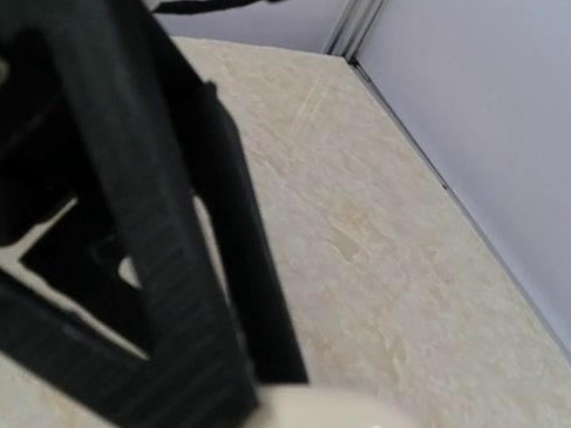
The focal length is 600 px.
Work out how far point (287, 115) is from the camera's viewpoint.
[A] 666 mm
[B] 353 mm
A
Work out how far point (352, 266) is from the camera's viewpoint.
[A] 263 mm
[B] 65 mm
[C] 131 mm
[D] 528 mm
D
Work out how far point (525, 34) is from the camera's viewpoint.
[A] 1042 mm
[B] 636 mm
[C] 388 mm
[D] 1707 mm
B
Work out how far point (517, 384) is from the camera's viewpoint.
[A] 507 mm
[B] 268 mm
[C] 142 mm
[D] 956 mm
A
